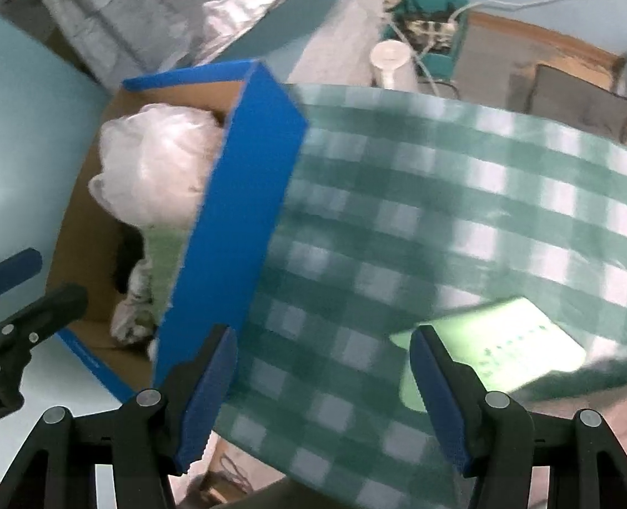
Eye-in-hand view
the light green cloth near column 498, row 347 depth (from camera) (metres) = 0.23
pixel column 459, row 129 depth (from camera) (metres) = 0.28
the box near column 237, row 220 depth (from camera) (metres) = 0.27
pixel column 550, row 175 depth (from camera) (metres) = 0.24
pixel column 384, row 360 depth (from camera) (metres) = 0.27
